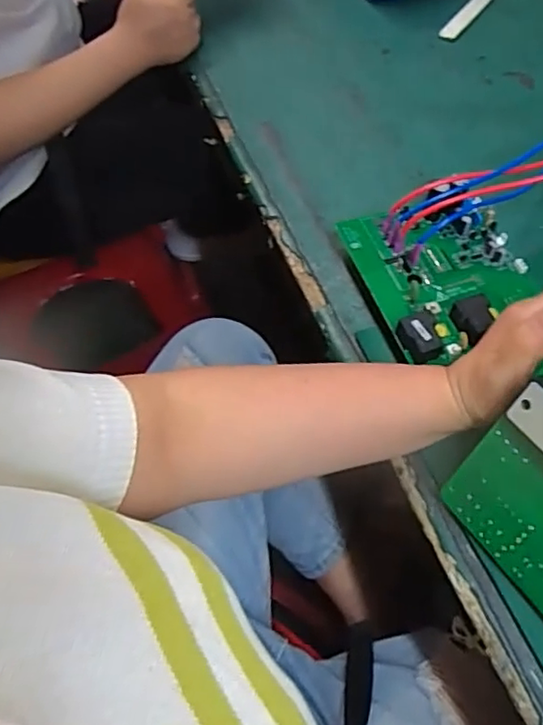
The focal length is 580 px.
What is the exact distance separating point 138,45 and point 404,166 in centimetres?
35.0

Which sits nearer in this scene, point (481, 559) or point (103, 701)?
point (103, 701)

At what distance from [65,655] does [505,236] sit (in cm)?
42.5

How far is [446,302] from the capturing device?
45.5 centimetres

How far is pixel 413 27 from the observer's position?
2.125 feet

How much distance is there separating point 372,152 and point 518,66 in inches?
8.39

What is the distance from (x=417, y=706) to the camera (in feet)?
1.660

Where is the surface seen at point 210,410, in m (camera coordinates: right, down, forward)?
(-0.036, 0.026, 0.387)

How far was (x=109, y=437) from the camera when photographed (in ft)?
1.127

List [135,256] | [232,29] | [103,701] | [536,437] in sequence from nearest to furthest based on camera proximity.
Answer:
[103,701] → [536,437] → [232,29] → [135,256]

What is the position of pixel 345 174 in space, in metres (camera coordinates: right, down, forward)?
(0.076, -0.193, 0.561)

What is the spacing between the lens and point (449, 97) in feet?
1.935

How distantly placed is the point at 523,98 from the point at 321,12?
30.0cm

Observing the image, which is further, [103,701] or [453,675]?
[453,675]

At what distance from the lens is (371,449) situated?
1.338ft

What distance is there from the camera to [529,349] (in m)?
0.331

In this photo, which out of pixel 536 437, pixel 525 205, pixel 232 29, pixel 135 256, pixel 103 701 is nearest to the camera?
pixel 103 701

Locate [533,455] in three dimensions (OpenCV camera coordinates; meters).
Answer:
(0.161, 0.054, 0.353)

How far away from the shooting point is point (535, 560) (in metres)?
0.362

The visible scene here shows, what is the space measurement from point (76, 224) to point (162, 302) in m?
0.317

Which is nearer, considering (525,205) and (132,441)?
(132,441)

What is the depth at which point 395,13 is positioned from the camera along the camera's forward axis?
67.2 cm

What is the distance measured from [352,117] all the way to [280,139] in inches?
3.37
